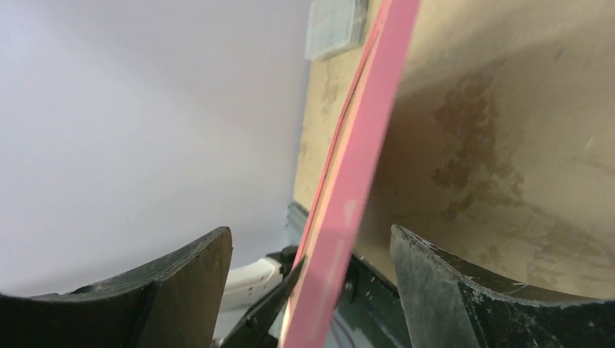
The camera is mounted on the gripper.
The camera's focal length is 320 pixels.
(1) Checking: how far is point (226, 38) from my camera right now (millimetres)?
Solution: about 757 millimetres
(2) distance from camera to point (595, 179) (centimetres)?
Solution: about 26.6 centimetres
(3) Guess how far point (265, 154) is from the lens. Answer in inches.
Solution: about 34.0 inches
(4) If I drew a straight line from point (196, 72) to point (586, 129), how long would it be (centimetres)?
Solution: about 73.4 centimetres
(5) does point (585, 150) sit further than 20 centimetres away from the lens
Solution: yes
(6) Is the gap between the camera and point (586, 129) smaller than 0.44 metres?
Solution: yes
